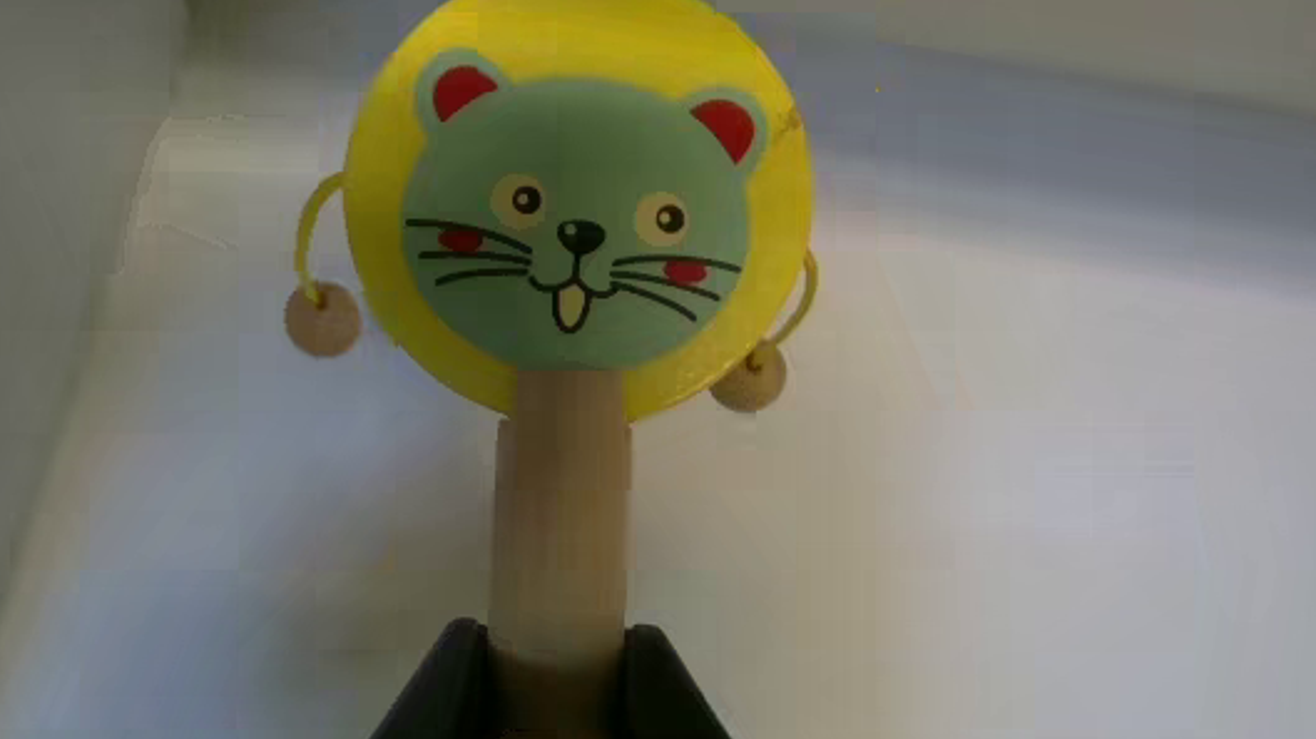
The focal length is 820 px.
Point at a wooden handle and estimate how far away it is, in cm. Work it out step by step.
Pixel: (560, 531)
Endpoints: (490, 596), (624, 603)
Size in the image = √((624 - 490)² + (603 - 596)²) = 134 px
Real size ≈ 1.4 cm
Distance from the camera = focal length · real size / size in the image = 820 · 1.4 / 134 = 8.6 cm
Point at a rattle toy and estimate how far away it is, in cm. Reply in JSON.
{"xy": [570, 182], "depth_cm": 8.3}
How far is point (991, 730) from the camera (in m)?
0.16
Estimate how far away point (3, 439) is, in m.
0.13
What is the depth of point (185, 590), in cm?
14.2
